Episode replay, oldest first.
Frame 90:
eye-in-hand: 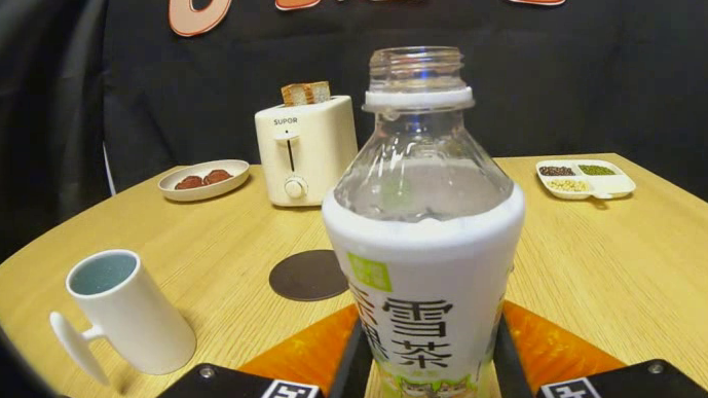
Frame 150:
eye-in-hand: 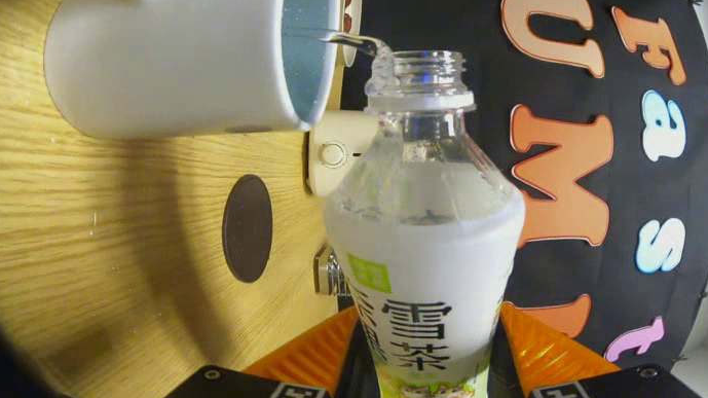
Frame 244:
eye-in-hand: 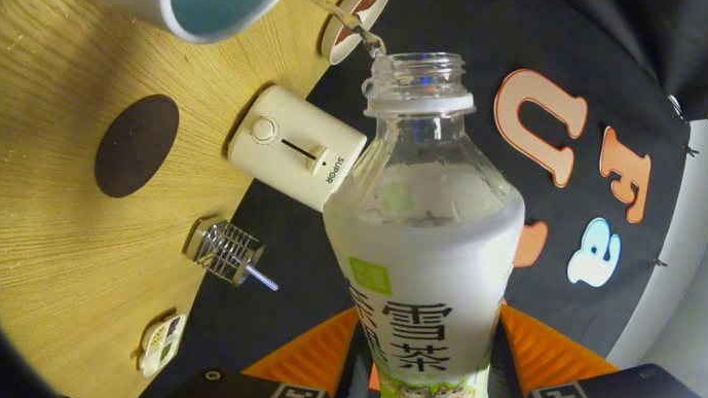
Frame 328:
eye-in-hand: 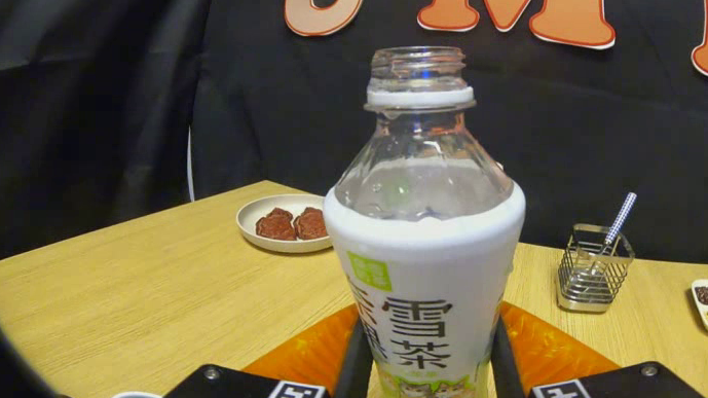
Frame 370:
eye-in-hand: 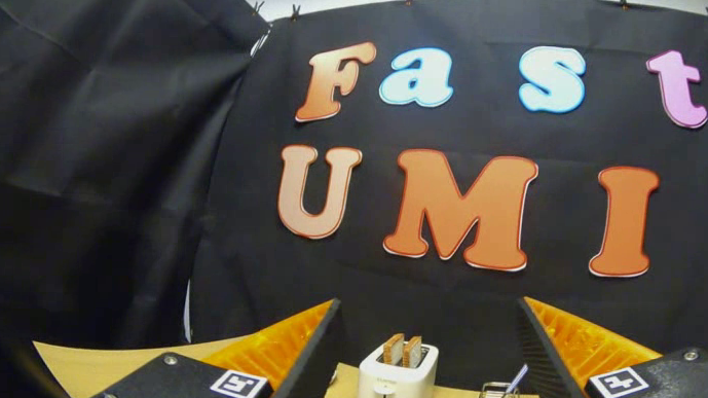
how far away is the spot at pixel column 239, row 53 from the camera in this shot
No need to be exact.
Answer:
roughly 1318 millimeters
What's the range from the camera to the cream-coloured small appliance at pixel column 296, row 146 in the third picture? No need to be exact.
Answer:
roughly 406 millimeters
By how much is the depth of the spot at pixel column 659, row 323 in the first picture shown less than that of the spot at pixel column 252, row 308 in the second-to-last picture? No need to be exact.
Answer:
183 millimeters
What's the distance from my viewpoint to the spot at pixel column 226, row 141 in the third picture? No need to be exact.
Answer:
roughly 414 millimeters
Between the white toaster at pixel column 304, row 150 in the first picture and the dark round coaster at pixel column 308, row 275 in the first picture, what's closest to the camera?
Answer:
the dark round coaster
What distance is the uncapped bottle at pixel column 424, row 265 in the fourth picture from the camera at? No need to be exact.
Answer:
roughly 80 millimeters
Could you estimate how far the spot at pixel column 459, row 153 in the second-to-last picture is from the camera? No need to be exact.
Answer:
roughly 85 millimeters
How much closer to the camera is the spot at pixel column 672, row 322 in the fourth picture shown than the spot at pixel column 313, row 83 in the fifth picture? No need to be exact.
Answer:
859 millimeters
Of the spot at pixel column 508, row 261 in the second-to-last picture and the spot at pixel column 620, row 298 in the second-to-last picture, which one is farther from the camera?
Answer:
the spot at pixel column 620, row 298 in the second-to-last picture
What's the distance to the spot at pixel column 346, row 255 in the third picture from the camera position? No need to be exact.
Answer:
roughly 93 millimeters
